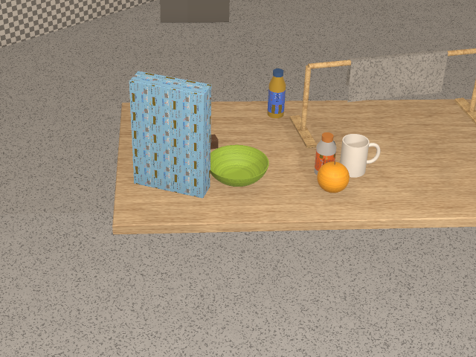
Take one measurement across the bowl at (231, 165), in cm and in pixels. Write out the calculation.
Physical span ≈ 15.0 cm
Edge pixels: (210, 165), (268, 165)
Span in pixels = 268 - 210 = 58 px
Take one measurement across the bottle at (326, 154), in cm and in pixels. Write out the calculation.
Physical span ≈ 4.8 cm
Edge pixels: (316, 153), (335, 155)
Span in pixels = √((335 - 316)² + (155 - 153)²) = 19 px
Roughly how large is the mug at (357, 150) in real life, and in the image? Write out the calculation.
Physical span ≈ 9.2 cm
Edge pixels: (345, 165), (367, 139)
Span in pixels = √((367 - 345)² + (165 - 139)²) = 34 px
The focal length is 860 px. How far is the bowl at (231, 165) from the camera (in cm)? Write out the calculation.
Distance = focal length × physical span / span in pixels = 860 × 15.0 / 58 = 222.4 cm
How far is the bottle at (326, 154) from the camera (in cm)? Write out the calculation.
Distance = focal length × physical span / span in pixels = 860 × 4.8 / 19 = 217.3 cm
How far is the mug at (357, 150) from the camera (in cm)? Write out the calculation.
Distance = focal length × physical span / span in pixels = 860 × 9.2 / 34 = 232.7 cm
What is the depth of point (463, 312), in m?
3.03
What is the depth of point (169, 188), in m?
2.19
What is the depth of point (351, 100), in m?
2.40
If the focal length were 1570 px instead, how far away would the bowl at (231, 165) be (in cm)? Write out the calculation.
Distance = focal length × physical span / span in pixels = 1570 × 15.0 / 58 = 406.0 cm
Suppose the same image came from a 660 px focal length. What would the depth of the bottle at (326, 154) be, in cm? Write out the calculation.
Distance = focal length × physical span / span in pixels = 660 × 4.8 / 19 = 166.7 cm
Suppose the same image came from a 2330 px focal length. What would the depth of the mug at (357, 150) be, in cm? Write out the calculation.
Distance = focal length × physical span / span in pixels = 2330 × 9.2 / 34 = 630.5 cm
